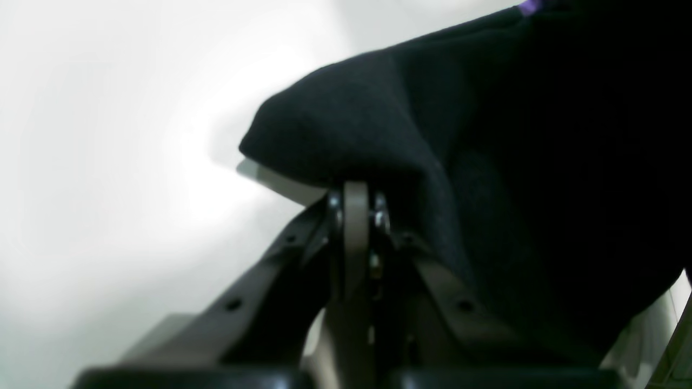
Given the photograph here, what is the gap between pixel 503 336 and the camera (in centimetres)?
5.4

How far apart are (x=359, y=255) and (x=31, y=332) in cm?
10.5

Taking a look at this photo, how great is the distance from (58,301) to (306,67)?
12.3cm

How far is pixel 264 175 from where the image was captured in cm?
11.7

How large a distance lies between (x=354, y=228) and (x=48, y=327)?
0.10m

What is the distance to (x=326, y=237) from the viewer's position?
3.55 inches

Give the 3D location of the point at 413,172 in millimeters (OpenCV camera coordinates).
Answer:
(23, -9, 109)

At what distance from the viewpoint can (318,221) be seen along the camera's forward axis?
9.6cm

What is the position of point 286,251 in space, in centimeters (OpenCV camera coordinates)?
(-1.8, 1.5, 8.1)

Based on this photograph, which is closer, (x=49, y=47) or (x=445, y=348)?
(x=445, y=348)

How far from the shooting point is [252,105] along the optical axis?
120mm

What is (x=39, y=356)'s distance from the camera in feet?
0.29

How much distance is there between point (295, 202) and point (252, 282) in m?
0.05

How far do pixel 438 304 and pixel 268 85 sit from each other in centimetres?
10.6

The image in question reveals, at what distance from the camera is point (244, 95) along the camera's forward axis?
11.9 centimetres

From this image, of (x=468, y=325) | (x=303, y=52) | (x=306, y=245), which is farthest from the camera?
(x=303, y=52)

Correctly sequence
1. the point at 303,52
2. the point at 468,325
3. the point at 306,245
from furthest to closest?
the point at 303,52
the point at 306,245
the point at 468,325

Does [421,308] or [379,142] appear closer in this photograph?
[421,308]

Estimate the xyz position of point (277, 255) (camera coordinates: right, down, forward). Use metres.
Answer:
(-0.020, 0.016, 0.079)

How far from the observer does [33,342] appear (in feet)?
0.29

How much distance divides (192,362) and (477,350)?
0.158 feet

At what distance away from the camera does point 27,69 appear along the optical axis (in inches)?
3.77
